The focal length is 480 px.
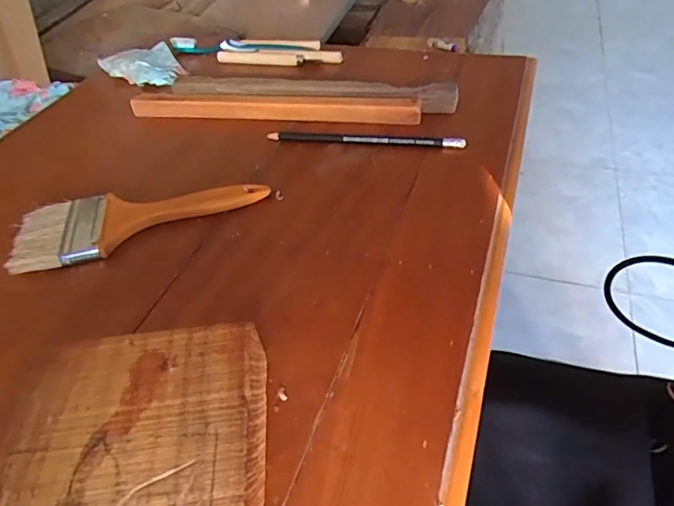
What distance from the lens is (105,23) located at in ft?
3.623

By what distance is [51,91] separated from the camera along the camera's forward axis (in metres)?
0.718

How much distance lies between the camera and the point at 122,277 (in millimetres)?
347

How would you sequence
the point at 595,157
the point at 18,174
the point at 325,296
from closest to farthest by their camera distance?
the point at 325,296 → the point at 18,174 → the point at 595,157

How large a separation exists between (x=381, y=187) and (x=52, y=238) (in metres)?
0.255

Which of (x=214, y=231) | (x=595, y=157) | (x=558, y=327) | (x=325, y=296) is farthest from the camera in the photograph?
(x=595, y=157)

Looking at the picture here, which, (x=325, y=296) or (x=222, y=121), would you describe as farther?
(x=222, y=121)

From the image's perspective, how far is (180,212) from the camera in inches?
14.67

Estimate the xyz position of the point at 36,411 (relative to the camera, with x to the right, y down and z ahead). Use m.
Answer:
(-0.141, 0.074, 0.225)

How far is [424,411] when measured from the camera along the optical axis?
9.84 inches

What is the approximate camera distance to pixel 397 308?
11.71 inches

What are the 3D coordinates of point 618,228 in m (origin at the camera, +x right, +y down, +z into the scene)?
(0.766, -0.068, 1.301)

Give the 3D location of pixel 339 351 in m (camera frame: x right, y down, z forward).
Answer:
(0.001, 0.058, 0.281)

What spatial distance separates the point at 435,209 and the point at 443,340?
116 mm

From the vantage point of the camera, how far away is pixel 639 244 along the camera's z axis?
1250 mm

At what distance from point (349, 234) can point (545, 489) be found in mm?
207

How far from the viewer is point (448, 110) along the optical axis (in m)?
0.448

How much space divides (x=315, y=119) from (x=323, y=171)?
83 millimetres

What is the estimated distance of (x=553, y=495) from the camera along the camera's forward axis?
29.2 centimetres

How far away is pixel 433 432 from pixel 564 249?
3.756 ft

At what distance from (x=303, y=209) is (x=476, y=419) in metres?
0.200

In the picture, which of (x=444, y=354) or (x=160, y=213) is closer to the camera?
(x=444, y=354)
